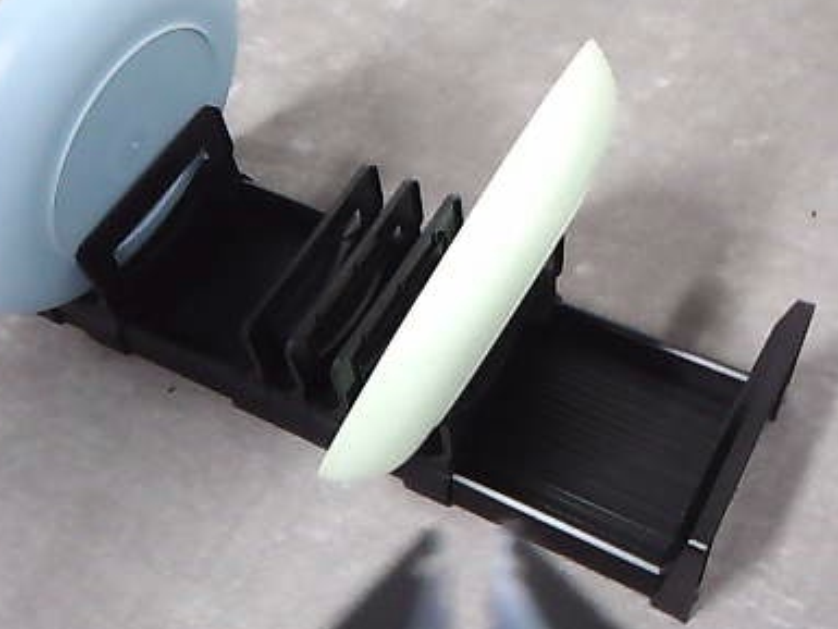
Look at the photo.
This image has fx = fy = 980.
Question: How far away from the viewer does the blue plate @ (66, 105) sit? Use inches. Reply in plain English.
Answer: The z-distance from the camera to the blue plate @ (66, 105) is 14.5 inches.

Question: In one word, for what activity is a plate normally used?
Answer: Dining

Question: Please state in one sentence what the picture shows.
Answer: The picture shows a black rack on a grey surface, with a pale green plate standing in it and a light blue plate at its left end.

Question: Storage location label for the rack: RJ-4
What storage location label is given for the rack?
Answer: Label RJ-4

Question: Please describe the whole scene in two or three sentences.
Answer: A black rack with upright dividers rests on a mottled grey surface. A pale green plate leans in the rack beside the dividers, while a light blue plate stands at the left end and is partly cut off by the edge of the photo. The blurred tips of a gripper are visible at the bottom.

